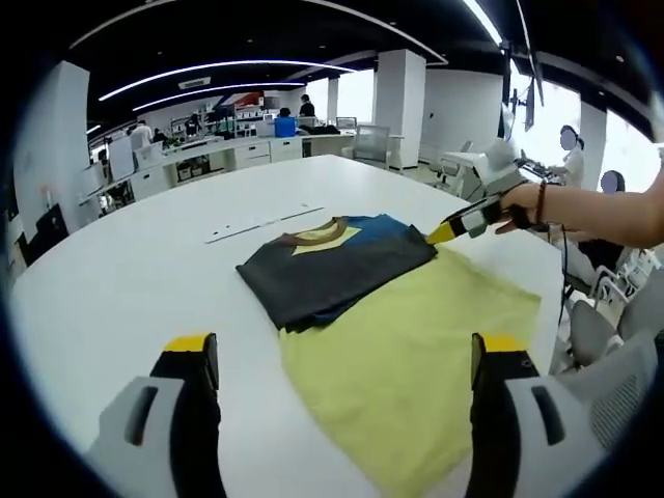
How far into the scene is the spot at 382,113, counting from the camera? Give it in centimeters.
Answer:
395.4
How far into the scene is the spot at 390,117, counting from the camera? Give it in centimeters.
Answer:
385.6
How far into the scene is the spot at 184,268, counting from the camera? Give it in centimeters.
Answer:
31.2
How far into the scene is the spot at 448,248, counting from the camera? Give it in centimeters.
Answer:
39.6
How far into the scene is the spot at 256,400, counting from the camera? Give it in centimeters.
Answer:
15.8
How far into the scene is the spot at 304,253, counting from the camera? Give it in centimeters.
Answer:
35.9
